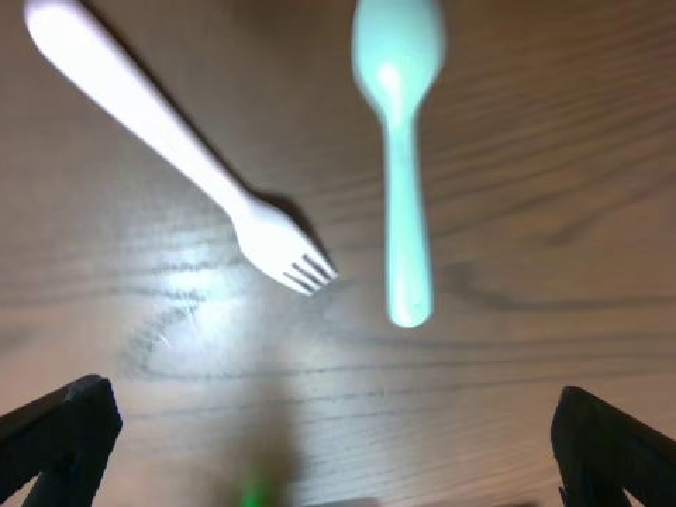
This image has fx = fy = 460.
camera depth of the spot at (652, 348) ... 264 millimeters.
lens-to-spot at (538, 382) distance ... 268 millimeters.
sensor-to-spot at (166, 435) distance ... 261 millimeters.
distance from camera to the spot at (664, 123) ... 204 millimeters.
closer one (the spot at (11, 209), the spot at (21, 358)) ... The spot at (11, 209).
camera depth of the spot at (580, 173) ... 211 millimeters.
